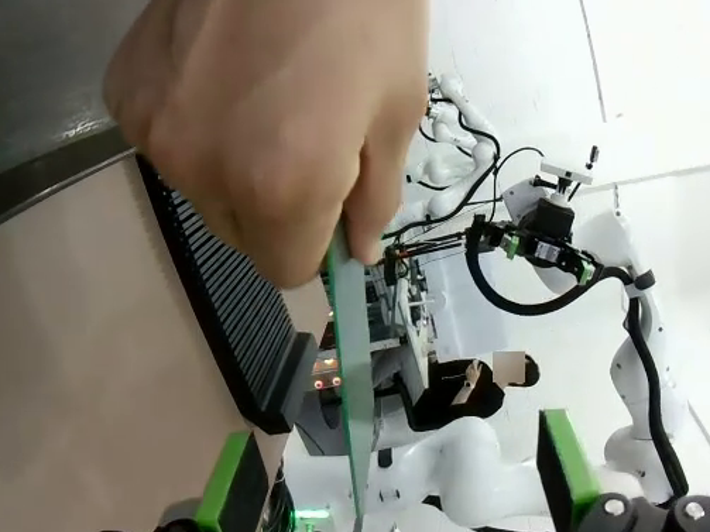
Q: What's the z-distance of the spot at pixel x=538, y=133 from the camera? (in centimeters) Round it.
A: 409
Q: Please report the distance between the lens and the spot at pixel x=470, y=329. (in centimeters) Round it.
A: 262
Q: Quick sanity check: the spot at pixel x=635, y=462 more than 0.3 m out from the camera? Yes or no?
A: Yes
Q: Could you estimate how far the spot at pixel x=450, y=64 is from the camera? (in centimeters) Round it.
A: 395
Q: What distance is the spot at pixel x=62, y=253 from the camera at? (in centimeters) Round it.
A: 32
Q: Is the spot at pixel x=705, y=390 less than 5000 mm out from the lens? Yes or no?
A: Yes
